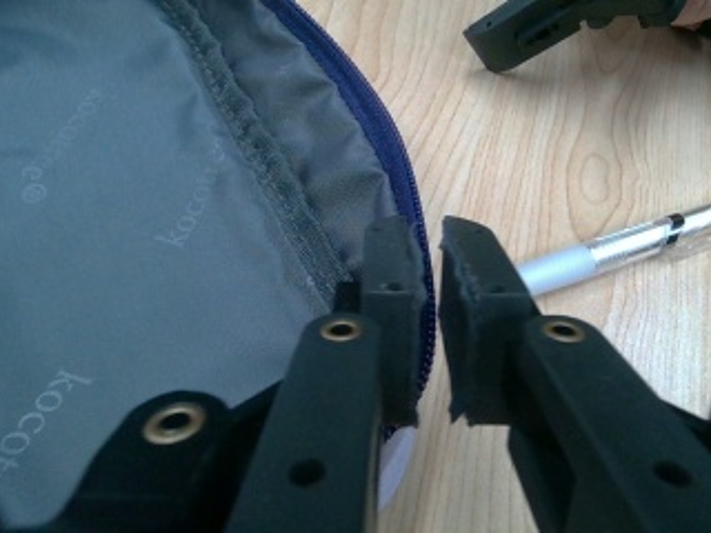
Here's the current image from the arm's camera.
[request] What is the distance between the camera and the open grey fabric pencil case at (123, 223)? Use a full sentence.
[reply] The range from the camera to the open grey fabric pencil case at (123, 223) is 5.6 inches.
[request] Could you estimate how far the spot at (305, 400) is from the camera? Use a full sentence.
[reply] The spot at (305, 400) appears at a camera distance of 2.4 inches.
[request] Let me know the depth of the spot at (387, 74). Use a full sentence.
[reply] In camera coordinates, the spot at (387, 74) has a depth of 7.7 inches.
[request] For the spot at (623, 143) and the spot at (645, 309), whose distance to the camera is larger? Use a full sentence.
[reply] Looking at the spot at (623, 143) and the spot at (645, 309), the one further back is the spot at (623, 143).
